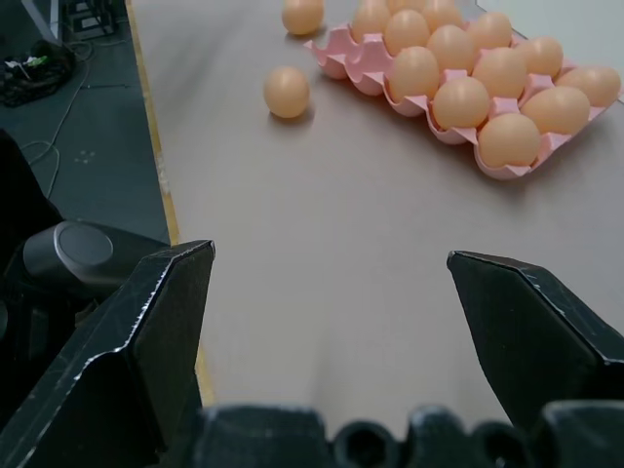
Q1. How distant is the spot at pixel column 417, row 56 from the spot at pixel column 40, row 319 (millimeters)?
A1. Around 395 millimetres, point to point.

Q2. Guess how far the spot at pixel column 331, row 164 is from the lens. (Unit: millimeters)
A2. Its depth is about 299 millimetres.

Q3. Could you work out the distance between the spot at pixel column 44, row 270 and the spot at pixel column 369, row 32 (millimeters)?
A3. 403 millimetres

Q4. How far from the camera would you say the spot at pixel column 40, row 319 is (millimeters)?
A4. Maybe 346 millimetres.

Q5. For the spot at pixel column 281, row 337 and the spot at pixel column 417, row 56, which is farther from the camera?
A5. The spot at pixel column 417, row 56 is further away.

